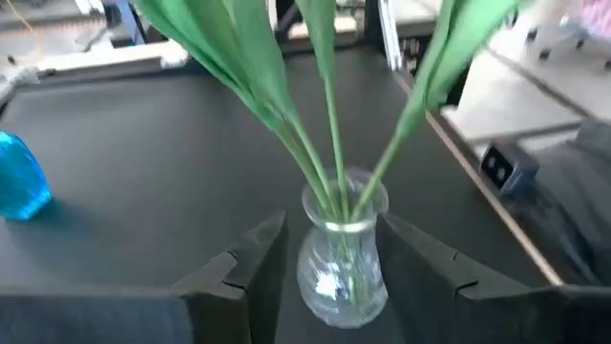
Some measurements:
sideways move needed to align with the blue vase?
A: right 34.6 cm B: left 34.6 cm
B
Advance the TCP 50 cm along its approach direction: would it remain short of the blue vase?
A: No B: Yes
A
